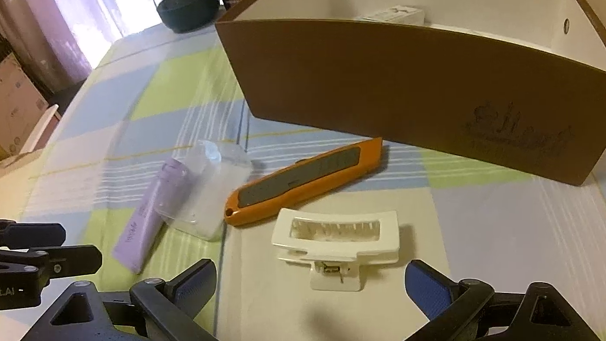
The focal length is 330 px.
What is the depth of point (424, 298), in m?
0.109
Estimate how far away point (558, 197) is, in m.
0.216
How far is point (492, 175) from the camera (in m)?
0.244
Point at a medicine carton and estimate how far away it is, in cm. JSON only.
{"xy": [395, 14], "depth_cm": 33.5}
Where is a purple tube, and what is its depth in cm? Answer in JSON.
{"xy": [152, 213], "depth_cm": 26.7}
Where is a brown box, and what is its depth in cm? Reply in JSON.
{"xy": [421, 89], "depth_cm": 22.2}
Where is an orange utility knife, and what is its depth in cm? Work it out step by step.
Pixel: (303, 187)
Opposite edges: (224, 216), (383, 148)
Span in the image = √((383 - 224)² + (216 - 148)²) = 173 px
Real span ≈ 14.2 cm
Depth = focal length · real span / span in the image = 330 · 14.2 / 173 = 27.1 cm
